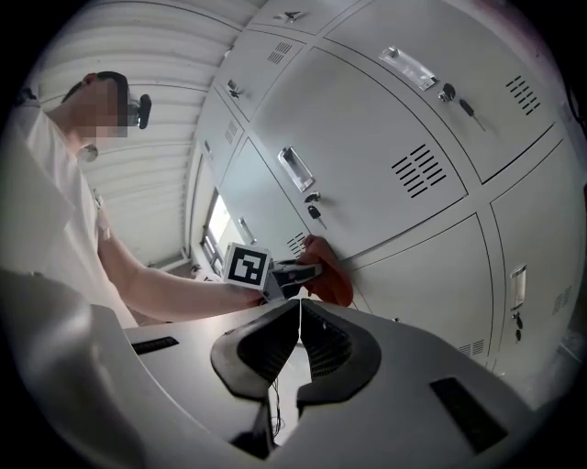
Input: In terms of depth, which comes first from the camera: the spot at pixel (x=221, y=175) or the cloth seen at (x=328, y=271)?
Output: The cloth seen at (x=328, y=271).
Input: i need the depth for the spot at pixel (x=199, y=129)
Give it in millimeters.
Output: 531 mm.
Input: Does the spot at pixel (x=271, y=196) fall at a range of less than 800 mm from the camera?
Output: Yes.
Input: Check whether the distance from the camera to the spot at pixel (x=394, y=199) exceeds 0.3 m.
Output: No.
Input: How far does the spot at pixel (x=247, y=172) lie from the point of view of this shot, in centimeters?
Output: 38.4 cm.
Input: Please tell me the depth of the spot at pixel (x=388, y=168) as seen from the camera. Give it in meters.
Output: 0.184 m.
